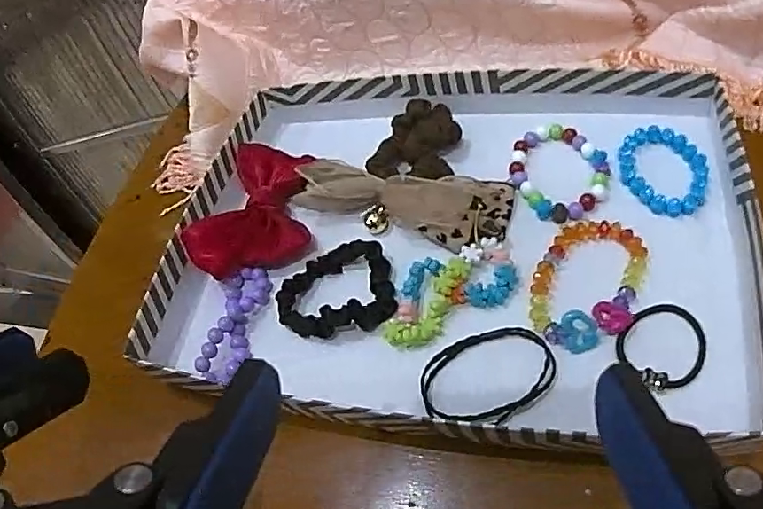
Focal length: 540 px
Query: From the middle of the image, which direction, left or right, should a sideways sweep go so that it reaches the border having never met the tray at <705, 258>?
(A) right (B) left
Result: (B)
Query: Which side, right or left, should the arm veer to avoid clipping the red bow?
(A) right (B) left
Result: (A)
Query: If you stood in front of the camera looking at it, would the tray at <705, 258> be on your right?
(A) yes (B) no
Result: (B)
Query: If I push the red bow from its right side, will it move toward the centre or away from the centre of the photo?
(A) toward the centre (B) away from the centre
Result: (B)
